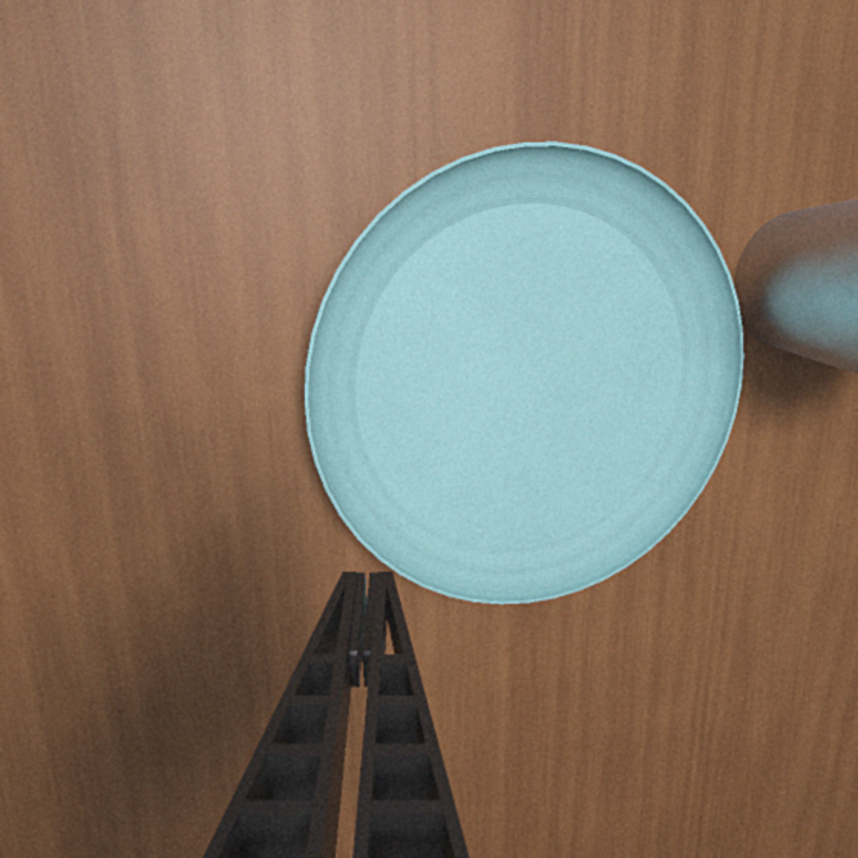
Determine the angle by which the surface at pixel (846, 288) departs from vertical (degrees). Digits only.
4
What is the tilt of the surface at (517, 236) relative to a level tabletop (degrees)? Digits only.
0
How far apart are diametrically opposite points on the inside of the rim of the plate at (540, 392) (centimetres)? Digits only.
21.1
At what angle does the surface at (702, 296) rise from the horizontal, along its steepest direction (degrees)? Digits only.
28
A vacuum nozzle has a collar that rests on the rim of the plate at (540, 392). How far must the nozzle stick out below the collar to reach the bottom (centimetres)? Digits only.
1.6
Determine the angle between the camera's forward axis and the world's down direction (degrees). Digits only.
20
